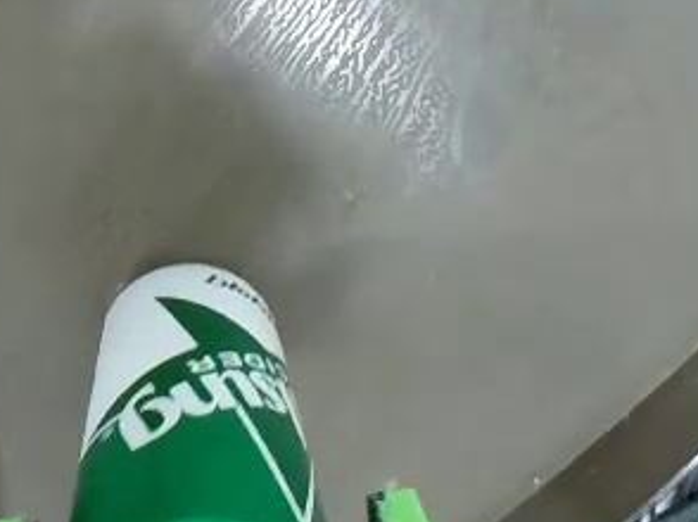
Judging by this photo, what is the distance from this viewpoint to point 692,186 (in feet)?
0.910

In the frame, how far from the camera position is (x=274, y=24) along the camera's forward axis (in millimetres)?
234

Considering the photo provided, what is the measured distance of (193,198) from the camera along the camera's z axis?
0.246 meters

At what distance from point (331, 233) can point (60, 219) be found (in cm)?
8.0

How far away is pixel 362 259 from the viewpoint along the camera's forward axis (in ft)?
0.866

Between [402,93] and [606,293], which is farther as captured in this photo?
[606,293]

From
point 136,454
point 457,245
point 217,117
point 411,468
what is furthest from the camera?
point 411,468

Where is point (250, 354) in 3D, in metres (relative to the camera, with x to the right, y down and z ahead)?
(-0.021, 0.020, 0.186)

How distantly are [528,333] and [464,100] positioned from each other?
0.082 metres

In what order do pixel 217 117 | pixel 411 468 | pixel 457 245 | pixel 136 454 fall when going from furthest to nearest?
pixel 411 468 > pixel 457 245 > pixel 217 117 > pixel 136 454

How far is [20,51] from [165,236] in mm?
68

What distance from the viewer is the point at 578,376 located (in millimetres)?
295

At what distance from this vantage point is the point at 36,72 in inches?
8.84

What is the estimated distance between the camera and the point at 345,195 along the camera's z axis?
25.6 cm

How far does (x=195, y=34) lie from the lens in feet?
0.757

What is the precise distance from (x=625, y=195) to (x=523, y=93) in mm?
51

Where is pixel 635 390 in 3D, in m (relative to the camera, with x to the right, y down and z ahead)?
(0.106, 0.046, 0.303)

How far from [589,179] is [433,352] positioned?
0.076m

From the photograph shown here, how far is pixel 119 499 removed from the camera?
13.3 centimetres

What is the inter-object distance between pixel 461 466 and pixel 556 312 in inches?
2.53

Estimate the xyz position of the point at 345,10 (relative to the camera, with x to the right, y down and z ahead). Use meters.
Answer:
(0.000, -0.071, 0.237)

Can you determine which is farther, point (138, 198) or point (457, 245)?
point (457, 245)
